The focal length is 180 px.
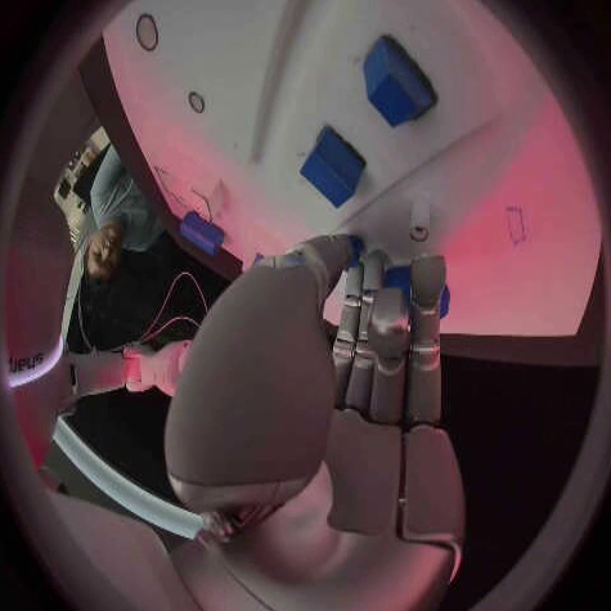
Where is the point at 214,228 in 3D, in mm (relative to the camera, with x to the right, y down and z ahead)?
(-134, -91, 227)

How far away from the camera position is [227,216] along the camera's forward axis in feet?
0.631

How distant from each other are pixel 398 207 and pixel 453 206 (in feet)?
0.101

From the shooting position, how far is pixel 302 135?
0.226 feet

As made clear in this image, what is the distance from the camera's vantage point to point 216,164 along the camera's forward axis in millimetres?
112

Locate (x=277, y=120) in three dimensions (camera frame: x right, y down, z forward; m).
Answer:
(-0.015, -0.075, 0.069)

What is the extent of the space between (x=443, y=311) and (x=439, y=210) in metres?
0.069

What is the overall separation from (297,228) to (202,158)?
0.098m

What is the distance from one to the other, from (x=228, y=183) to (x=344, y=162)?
11.9cm

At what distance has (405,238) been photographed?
3.86 inches

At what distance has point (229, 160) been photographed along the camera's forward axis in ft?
0.347

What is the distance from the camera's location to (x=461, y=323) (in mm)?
132

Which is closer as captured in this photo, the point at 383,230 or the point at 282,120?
the point at 282,120

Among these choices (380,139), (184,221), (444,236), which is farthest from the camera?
(184,221)

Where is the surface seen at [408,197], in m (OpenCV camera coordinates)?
(0.054, -0.046, 0.075)

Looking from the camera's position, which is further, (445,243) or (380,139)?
(445,243)

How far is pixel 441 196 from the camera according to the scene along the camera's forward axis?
6.3 centimetres

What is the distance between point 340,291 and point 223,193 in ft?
0.509

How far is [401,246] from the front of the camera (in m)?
0.105

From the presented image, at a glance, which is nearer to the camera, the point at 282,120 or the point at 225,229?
the point at 282,120

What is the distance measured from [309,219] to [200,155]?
0.337 feet

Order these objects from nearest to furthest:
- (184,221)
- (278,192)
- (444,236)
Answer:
(444,236) → (278,192) → (184,221)

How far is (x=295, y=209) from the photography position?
0.126 m
